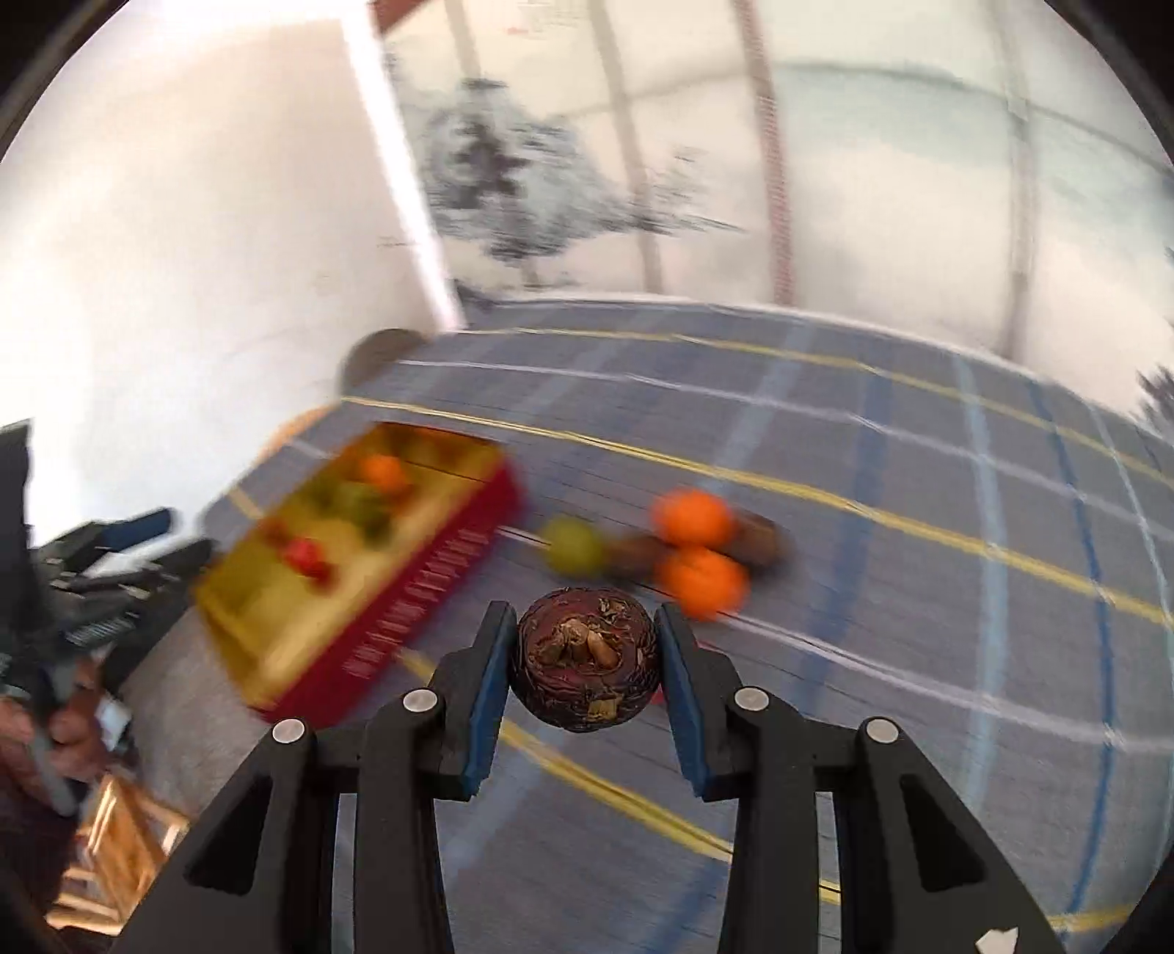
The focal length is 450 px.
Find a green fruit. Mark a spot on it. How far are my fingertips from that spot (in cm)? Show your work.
Where the fingertips would meet: at (588, 622), depth ≈ 12.9 cm
Green fruit: at (577, 551), depth ≈ 24.6 cm
Ahead = object depth - fingertip depth = 24.6 - 12.9 = 11.7 cm
Right of the fingertips ≈ -0.5 cm
Down from the fingertips ≈ -0.7 cm
Distance = √(ahead² + right² + down²) = √(11.7² + (-0.5)² + (-0.7)²) = 11.7 cm
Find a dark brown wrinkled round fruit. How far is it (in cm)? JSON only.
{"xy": [585, 664], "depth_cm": 9.8}
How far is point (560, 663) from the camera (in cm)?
9.8
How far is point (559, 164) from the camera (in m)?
1.071
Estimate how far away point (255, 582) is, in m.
0.301
